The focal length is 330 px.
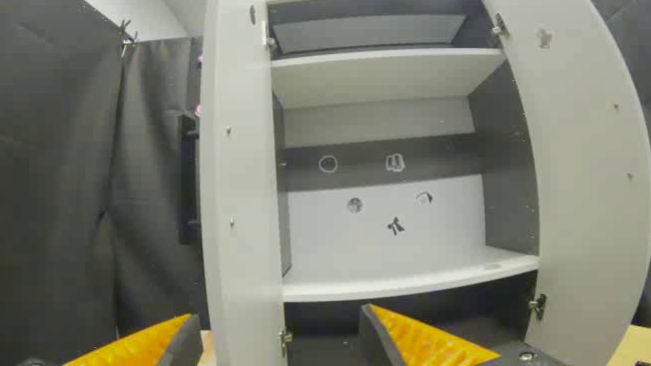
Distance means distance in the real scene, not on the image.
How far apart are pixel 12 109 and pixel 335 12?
3.335ft

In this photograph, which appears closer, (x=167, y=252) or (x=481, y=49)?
(x=481, y=49)

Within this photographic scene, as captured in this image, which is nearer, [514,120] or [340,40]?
[514,120]

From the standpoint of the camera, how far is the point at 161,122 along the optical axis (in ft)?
3.90

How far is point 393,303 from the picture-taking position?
742 millimetres

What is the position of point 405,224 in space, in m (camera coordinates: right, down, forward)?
(0.199, 0.117, 0.772)

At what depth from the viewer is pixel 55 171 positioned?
2.668 ft

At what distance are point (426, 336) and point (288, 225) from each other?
706 mm

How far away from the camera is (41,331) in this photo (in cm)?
62.6

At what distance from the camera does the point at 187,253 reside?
3.717 feet

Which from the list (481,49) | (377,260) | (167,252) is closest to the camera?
(481,49)

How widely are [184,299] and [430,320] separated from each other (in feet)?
3.00

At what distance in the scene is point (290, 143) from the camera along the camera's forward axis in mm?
847

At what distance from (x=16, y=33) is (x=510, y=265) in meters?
1.53

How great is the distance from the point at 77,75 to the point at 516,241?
155.3 centimetres

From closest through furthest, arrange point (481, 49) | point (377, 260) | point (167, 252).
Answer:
point (481, 49), point (377, 260), point (167, 252)

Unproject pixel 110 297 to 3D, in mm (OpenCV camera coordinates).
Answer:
(-843, 566, 1017)

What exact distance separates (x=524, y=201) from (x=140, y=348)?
0.67 metres

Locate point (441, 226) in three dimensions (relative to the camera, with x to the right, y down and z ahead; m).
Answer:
(0.290, 0.125, 0.756)

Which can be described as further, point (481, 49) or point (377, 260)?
point (377, 260)

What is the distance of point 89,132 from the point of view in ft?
3.28

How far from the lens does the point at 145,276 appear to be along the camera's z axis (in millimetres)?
1098

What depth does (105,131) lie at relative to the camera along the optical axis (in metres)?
1.10
